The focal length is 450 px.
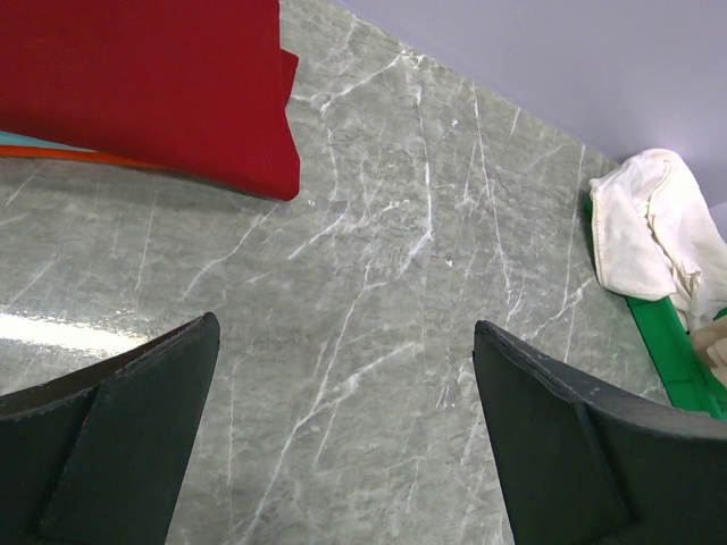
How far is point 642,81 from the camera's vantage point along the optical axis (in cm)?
60.8

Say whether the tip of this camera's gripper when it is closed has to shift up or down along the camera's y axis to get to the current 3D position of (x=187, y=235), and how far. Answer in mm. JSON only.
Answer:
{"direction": "up", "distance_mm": 52}

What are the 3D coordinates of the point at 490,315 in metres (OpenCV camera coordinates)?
(0.152, 0.047, 0.527)

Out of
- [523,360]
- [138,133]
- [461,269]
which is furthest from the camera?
[461,269]

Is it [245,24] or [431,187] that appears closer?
[245,24]

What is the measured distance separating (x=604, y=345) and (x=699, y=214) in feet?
1.078

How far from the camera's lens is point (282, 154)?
15.08 inches

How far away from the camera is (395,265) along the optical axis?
1.568ft

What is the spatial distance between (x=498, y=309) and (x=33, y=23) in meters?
0.498

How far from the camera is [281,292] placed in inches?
16.02

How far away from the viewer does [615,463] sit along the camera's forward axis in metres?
0.066

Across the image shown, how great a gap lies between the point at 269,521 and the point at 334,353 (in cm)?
14.8

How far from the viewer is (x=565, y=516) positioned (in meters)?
0.082

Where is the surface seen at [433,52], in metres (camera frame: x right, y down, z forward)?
(0.096, -0.299, 0.593)

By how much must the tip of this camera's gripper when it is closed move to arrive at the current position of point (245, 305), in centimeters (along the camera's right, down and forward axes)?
(-9.5, 0.9, 23.9)

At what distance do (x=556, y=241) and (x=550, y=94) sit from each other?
0.217m

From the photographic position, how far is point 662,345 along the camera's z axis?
0.644 metres

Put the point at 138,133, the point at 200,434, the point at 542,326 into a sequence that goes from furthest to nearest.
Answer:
the point at 542,326 → the point at 200,434 → the point at 138,133

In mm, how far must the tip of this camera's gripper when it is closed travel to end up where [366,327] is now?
294

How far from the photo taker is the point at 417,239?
50.3 cm

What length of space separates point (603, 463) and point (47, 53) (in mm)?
369

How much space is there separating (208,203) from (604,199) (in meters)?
0.535

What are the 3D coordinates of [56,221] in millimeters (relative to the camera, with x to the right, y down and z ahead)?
(-232, -41, 333)

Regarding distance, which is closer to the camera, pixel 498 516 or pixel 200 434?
pixel 200 434

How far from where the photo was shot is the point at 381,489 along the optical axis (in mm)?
405

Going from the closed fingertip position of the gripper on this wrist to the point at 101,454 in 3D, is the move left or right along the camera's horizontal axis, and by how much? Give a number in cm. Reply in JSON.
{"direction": "left", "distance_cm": 4.4}

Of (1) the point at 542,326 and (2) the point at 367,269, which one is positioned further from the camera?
(1) the point at 542,326
